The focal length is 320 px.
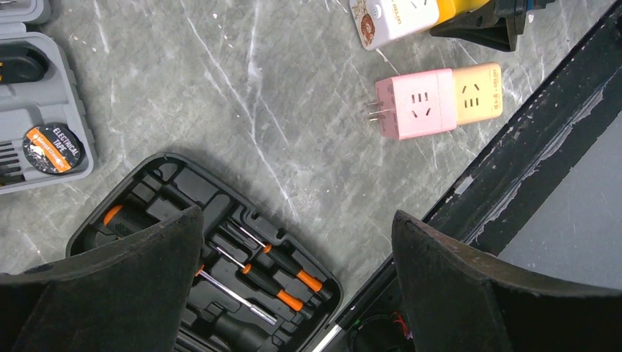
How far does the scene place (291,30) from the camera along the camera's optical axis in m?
0.318

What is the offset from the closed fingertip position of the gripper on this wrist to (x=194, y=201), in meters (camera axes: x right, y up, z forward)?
(-0.104, -0.005, 0.153)

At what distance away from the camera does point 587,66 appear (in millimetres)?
410

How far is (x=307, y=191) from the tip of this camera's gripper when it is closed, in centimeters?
20.3

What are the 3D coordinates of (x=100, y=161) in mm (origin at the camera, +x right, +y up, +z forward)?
(-199, 15, 298)

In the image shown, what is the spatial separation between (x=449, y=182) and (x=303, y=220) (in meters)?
0.190

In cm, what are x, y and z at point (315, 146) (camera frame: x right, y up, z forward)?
(0.5, 3.4, 34.5)

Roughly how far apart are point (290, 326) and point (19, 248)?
0.906 ft

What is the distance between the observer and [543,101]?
405mm

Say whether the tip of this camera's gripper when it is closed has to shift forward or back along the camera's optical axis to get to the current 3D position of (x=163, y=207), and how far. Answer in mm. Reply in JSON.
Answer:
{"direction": "forward", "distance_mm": 146}

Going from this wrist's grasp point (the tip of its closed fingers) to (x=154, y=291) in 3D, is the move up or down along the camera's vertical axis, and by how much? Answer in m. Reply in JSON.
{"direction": "down", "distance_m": 0.019}

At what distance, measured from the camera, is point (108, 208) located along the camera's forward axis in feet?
0.920

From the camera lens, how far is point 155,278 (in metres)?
0.102

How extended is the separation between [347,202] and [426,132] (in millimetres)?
117

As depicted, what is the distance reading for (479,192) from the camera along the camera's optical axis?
406mm

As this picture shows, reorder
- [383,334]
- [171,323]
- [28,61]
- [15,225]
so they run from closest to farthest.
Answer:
[171,323]
[28,61]
[15,225]
[383,334]

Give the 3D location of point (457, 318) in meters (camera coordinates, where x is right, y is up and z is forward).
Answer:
(0.039, -0.037, 0.083)

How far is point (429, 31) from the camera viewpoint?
1.156ft

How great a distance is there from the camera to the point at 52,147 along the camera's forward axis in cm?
27.1

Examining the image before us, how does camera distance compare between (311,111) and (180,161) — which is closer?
(180,161)

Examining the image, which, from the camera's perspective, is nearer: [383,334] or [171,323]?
[171,323]

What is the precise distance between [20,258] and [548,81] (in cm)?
62.9

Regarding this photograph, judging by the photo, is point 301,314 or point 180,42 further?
point 301,314

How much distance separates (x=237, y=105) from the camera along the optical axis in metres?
0.319

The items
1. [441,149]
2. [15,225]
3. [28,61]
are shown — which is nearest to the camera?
[28,61]

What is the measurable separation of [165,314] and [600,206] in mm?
587

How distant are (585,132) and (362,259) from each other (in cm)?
35.2
